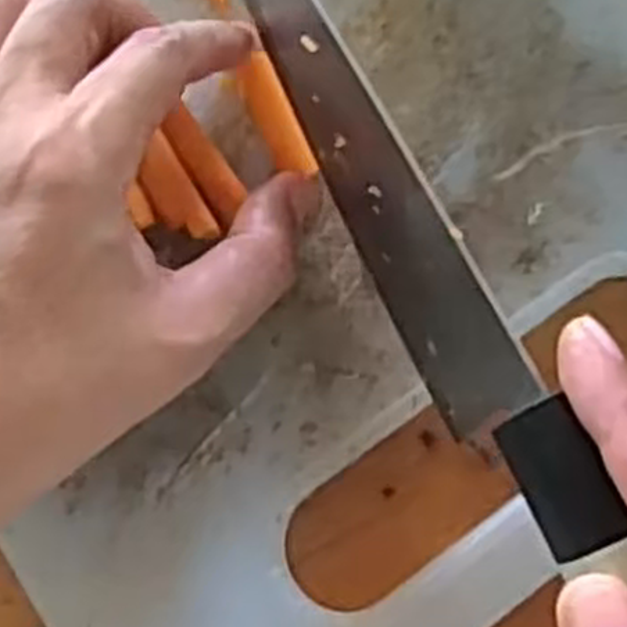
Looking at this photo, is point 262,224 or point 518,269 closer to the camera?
point 262,224

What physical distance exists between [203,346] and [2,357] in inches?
2.07

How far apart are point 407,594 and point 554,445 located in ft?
0.265

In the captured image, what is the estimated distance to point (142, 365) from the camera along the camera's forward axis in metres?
0.271

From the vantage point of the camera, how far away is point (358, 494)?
319mm

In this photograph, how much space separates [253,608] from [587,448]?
0.344ft

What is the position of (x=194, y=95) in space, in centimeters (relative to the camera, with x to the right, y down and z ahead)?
(-3.6, -6.5, 32.8)

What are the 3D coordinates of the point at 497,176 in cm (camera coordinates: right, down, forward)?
(5.4, -4.1, 33.1)

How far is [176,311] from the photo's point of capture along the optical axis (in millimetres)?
277

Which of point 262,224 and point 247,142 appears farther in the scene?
point 247,142

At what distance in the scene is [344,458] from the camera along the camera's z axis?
31.2cm

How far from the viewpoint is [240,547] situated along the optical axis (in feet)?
0.996

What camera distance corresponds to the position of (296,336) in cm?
31.7

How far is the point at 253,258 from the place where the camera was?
290mm

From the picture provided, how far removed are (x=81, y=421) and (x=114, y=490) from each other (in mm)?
44

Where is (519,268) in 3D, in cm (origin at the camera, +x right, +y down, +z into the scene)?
(5.9, -1.4, 32.7)

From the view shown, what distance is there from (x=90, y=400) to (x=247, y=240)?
0.059m

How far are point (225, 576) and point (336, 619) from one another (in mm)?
31

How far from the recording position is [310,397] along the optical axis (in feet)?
1.029

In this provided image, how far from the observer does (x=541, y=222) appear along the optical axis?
0.330m
